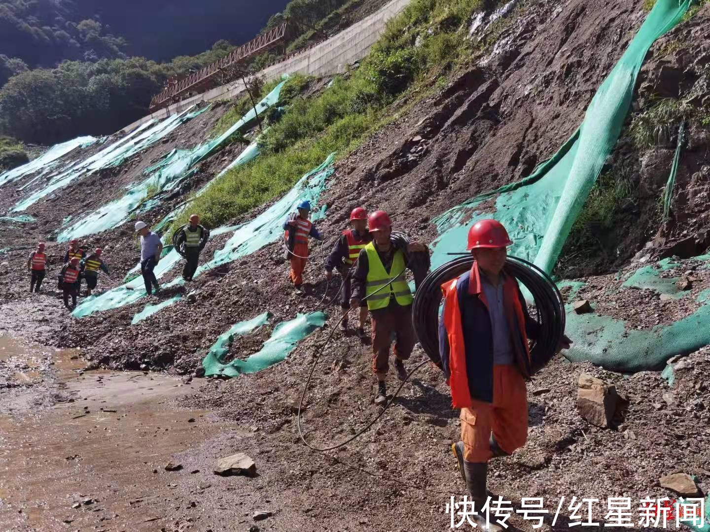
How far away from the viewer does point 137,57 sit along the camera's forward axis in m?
61.7

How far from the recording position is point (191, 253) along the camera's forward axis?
973 cm

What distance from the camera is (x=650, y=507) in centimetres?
306

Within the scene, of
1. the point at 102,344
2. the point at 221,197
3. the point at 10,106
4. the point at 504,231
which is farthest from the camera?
the point at 10,106

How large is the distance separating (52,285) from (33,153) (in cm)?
3736

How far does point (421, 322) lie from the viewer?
3.69 m

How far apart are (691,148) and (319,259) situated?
4816 mm

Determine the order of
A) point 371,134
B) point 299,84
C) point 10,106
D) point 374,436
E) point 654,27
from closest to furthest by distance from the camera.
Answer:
1. point 374,436
2. point 654,27
3. point 371,134
4. point 299,84
5. point 10,106

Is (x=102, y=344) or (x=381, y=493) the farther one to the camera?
(x=102, y=344)

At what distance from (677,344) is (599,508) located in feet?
4.77

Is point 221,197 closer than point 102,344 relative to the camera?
No

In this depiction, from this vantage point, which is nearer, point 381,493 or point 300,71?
point 381,493

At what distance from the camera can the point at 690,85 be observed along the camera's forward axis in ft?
18.6

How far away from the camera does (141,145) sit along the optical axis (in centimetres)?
2717

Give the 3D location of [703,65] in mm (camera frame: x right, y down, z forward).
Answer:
(3259, -1880, 5609)

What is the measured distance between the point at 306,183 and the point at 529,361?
9.22 metres

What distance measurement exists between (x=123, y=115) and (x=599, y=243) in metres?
56.2

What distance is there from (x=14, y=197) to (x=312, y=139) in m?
20.6

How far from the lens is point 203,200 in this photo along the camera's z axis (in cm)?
1459

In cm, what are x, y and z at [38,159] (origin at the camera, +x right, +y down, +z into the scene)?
(-1944, -656, 3684)

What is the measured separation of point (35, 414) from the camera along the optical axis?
527cm

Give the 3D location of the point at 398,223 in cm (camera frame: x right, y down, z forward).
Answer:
(60, -58, 821)

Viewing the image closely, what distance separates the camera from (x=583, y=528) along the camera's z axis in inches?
120
